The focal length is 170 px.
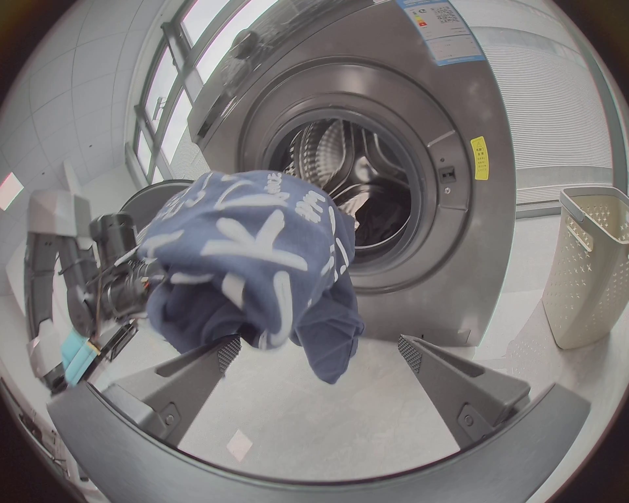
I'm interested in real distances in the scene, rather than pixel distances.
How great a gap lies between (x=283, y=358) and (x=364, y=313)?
0.394 metres

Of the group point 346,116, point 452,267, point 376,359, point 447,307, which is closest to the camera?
point 346,116

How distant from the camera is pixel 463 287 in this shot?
249 mm

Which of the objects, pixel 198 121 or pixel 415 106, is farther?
pixel 198 121

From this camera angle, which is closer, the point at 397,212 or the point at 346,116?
the point at 346,116

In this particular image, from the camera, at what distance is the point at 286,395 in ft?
1.470

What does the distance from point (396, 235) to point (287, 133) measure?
0.290 m

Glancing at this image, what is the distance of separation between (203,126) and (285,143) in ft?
0.783

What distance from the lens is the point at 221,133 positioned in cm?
31.2

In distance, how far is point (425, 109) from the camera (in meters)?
0.149

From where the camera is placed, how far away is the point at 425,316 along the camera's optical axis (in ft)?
1.104

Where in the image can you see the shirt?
[256, 248]

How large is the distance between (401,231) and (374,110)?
0.235 metres

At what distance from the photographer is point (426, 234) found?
0.245 meters

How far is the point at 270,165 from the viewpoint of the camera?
0.313m

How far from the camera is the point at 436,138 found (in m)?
0.165

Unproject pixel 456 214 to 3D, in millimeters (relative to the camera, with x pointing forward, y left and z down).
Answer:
(202, -207, -52)

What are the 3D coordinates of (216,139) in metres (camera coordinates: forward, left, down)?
(0.330, 0.238, -0.265)
